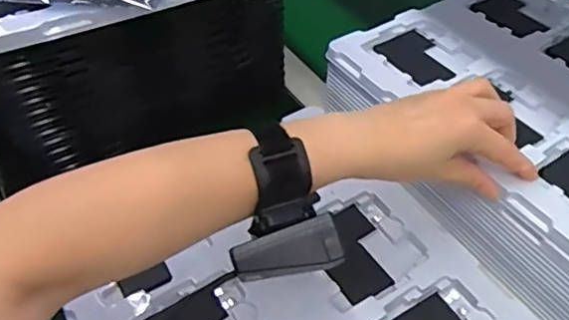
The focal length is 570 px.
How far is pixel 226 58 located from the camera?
554 millimetres

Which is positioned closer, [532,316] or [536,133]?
[532,316]

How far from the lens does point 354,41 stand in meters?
0.550

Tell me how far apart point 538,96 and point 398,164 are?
0.641 ft

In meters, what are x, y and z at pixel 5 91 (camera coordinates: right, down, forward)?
(-0.226, -0.056, 0.469)

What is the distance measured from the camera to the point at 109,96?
1.714 ft

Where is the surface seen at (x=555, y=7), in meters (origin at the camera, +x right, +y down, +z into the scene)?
(0.291, -0.163, 0.592)

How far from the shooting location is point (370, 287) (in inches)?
17.34

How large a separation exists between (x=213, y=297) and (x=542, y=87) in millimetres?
336

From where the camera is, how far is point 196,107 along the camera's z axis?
58.0 cm

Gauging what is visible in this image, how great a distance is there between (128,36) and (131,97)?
0.068 meters

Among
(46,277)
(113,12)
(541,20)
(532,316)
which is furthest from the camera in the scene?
(541,20)

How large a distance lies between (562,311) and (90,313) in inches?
13.27

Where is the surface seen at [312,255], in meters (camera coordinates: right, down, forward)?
(0.018, 0.059, 0.363)

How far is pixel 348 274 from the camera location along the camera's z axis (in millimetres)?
448

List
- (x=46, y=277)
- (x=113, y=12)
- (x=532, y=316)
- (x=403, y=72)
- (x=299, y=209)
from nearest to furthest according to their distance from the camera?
(x=46, y=277)
(x=299, y=209)
(x=532, y=316)
(x=113, y=12)
(x=403, y=72)

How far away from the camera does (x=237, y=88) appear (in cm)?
58.9

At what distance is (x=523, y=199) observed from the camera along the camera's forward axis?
0.414 meters

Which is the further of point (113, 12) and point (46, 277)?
point (113, 12)

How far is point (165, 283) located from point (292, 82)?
258 millimetres

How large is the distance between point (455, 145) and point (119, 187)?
218mm

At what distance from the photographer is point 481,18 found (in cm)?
57.9

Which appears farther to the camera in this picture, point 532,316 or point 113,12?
point 113,12
